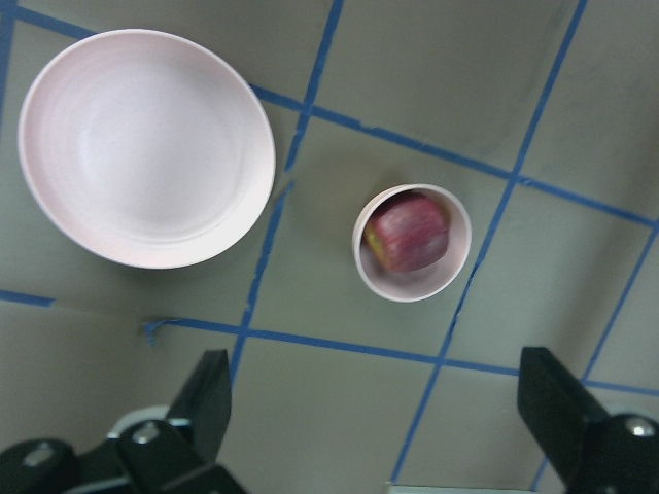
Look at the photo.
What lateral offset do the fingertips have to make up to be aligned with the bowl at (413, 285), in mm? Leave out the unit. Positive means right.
58
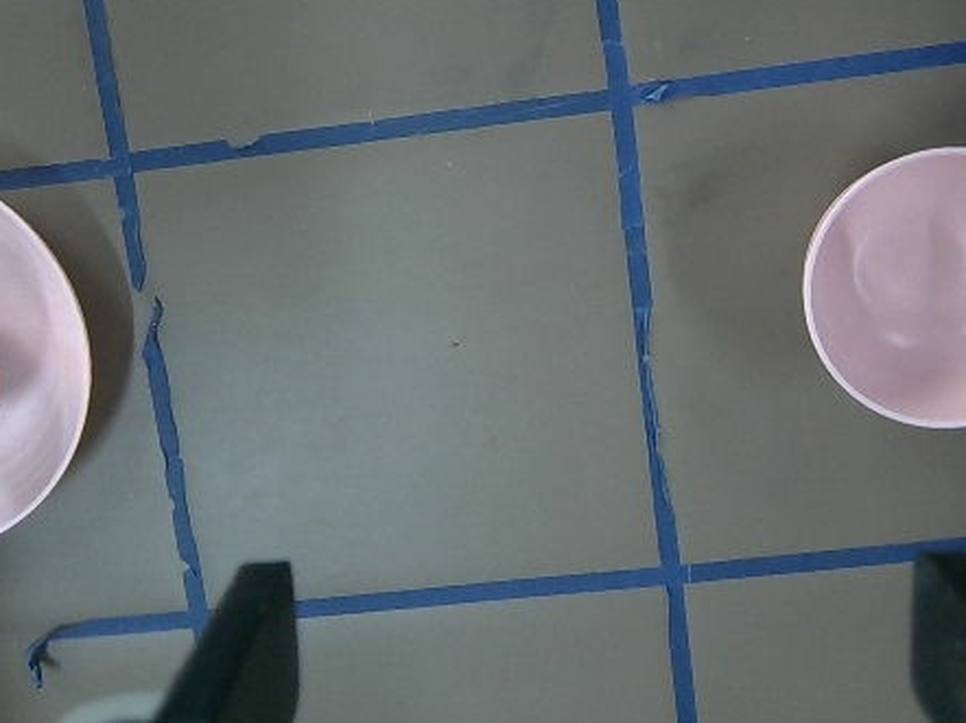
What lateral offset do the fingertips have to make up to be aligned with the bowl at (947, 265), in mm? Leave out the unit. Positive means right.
182
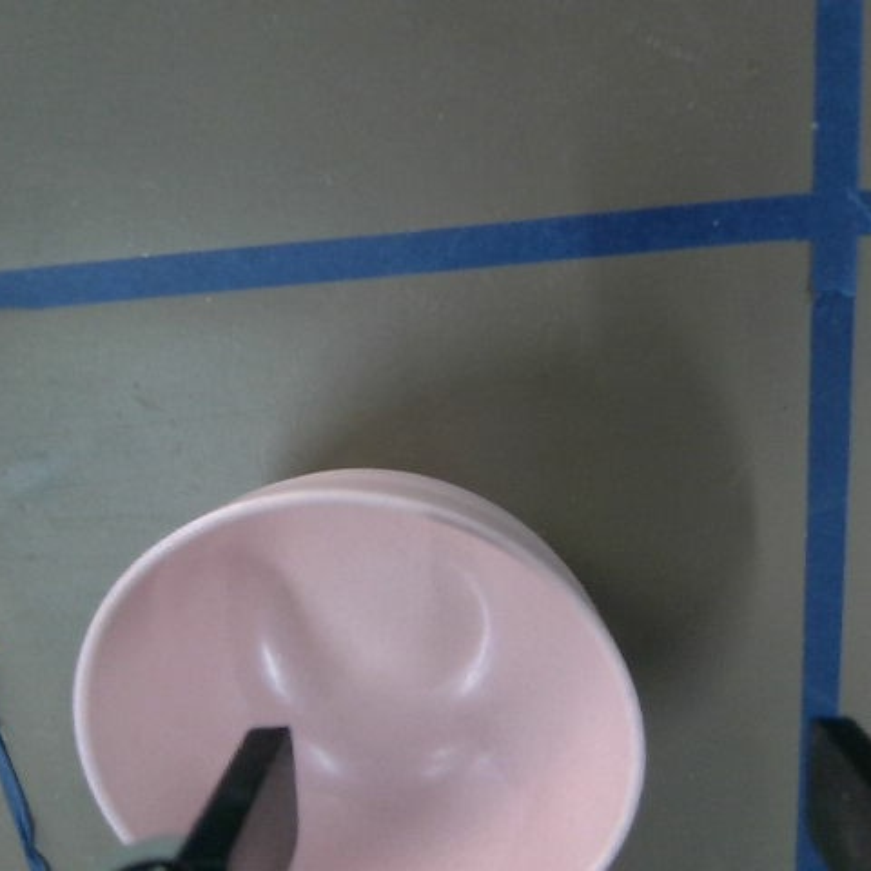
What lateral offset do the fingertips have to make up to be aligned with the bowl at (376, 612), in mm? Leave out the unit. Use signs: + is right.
-40
